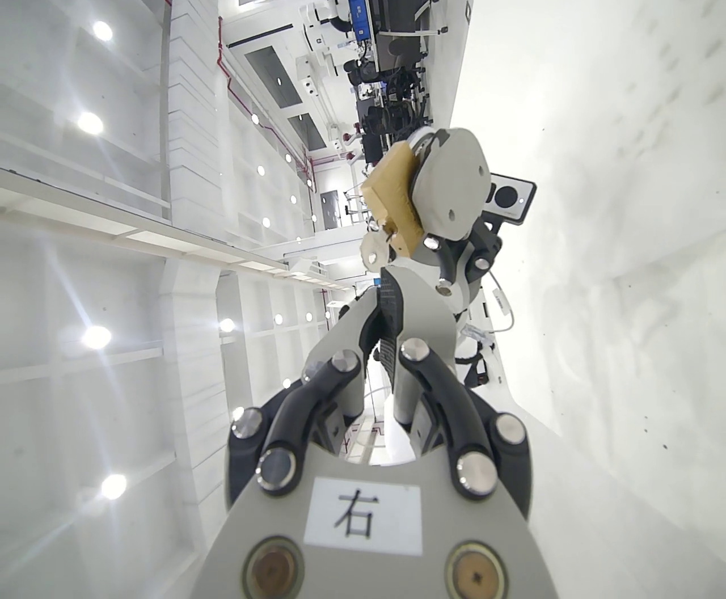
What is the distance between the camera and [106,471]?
2541 millimetres

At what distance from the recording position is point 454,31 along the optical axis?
7.847 feet

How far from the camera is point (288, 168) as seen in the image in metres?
6.701

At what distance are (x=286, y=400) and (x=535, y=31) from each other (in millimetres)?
363

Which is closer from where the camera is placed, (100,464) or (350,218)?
(100,464)

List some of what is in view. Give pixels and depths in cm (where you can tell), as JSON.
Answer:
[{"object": "small pale key", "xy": [373, 253]}, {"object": "padlock", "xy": [392, 199], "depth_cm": 12.4}]

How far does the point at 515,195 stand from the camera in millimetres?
225

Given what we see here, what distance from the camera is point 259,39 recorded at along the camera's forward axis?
4.455m

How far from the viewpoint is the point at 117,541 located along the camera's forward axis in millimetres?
2405

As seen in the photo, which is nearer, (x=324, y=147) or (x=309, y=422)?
(x=309, y=422)

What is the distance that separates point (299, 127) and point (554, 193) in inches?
299.85

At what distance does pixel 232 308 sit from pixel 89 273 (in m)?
1.968

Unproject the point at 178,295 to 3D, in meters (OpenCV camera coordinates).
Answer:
(-2.522, 0.116, 3.481)

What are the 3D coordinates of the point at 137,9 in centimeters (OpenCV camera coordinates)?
(-338.7, -402.2, 338.3)

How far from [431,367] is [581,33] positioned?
0.274m

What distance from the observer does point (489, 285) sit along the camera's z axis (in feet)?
1.791

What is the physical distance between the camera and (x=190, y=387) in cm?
341.0

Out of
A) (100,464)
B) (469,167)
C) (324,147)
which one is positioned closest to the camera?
(469,167)
